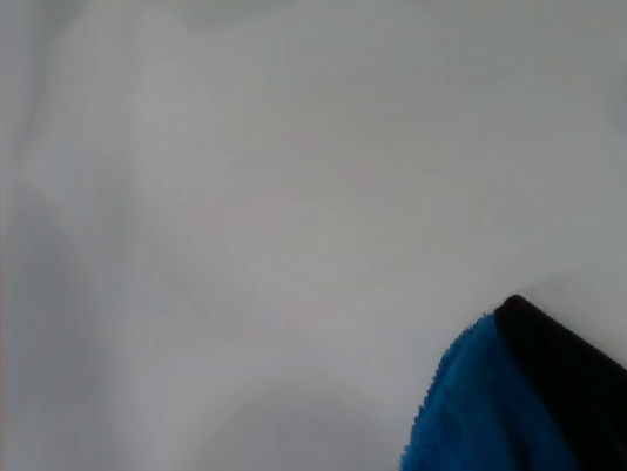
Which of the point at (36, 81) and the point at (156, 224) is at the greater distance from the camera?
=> the point at (36, 81)
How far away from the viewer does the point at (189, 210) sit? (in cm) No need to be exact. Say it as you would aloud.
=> twenty-five centimetres
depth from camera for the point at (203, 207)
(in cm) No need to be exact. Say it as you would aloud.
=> twenty-five centimetres
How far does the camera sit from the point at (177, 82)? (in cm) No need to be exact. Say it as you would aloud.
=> twenty-seven centimetres
